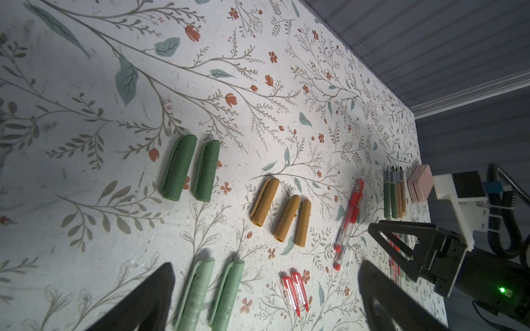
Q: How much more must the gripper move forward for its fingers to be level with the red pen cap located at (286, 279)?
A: Close to 7.6 cm.
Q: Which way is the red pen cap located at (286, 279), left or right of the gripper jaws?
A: I'd say right.
